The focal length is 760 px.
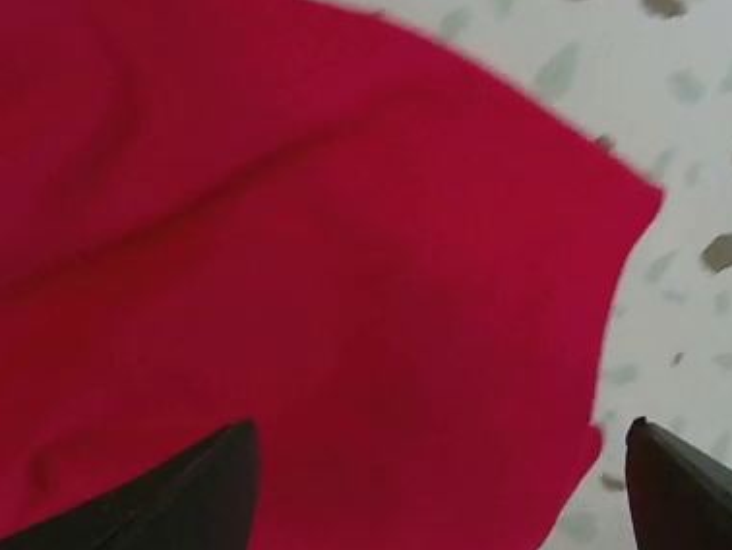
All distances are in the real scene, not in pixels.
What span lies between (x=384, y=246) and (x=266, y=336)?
0.142 feet

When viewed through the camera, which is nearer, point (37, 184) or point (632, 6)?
point (37, 184)

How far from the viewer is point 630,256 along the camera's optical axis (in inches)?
10.03

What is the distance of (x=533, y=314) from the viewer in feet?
0.817

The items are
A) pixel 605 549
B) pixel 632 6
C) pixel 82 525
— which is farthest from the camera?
pixel 605 549

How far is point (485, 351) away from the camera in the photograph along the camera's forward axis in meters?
0.248

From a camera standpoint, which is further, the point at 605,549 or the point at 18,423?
the point at 605,549

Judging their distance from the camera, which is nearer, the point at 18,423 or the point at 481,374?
the point at 18,423

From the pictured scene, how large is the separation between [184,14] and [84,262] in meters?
0.068

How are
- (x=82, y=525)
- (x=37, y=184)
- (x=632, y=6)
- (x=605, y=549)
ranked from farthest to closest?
(x=605, y=549), (x=632, y=6), (x=37, y=184), (x=82, y=525)

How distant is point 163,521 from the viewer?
0.100 meters

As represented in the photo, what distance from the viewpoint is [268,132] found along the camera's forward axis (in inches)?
8.31

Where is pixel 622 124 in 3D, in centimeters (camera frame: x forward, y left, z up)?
(24.1, -8.2, 4.8)

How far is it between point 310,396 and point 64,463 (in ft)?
0.234

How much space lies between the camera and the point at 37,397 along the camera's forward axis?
213 millimetres

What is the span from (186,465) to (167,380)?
10.7 cm

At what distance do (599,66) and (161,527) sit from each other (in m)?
0.193

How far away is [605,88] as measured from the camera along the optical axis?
0.776 ft

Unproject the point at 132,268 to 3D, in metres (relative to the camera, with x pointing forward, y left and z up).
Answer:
(0.212, 0.062, 0.001)

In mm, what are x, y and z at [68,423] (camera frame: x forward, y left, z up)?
(217, 82, -41)

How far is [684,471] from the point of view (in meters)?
0.108

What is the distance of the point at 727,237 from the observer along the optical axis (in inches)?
10.36

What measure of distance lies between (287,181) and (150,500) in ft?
0.416
